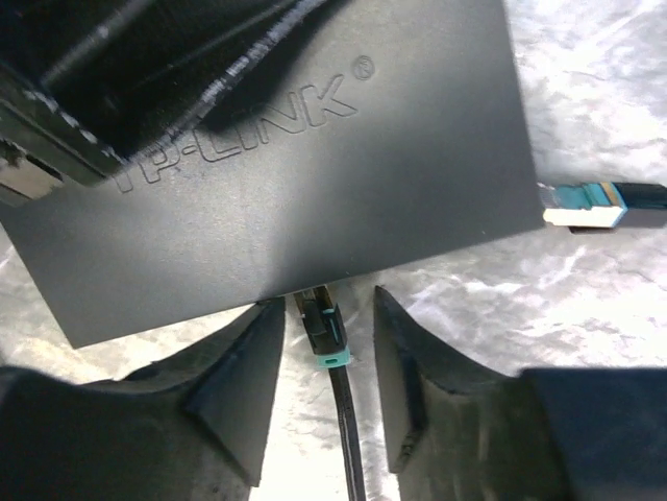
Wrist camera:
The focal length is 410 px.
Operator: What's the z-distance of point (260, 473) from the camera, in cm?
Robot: roughly 10.9 centimetres
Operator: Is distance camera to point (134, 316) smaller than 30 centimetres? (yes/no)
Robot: yes
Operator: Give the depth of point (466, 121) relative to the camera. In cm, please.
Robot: roughly 10.5 centimetres
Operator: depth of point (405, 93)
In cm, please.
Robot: roughly 10.4 centimetres
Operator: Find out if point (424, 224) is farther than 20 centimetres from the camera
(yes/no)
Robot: no
